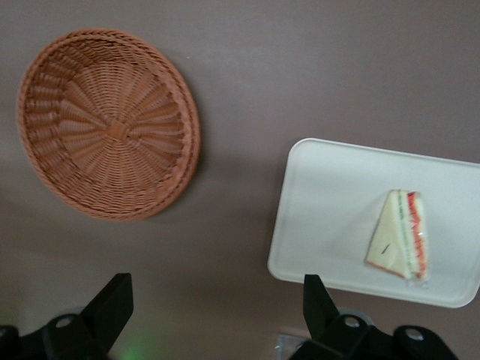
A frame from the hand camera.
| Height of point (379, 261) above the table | 0.046 m. |
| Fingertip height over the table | 0.349 m. |
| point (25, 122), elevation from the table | 0.052 m. |
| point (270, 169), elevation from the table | 0.000 m. |
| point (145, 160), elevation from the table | 0.016 m. |
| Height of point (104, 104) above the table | 0.016 m. |
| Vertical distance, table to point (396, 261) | 0.076 m. |
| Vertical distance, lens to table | 0.491 m. |
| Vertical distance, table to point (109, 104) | 0.016 m. |
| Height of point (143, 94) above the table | 0.016 m. |
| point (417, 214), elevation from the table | 0.035 m. |
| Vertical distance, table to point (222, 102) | 0.000 m. |
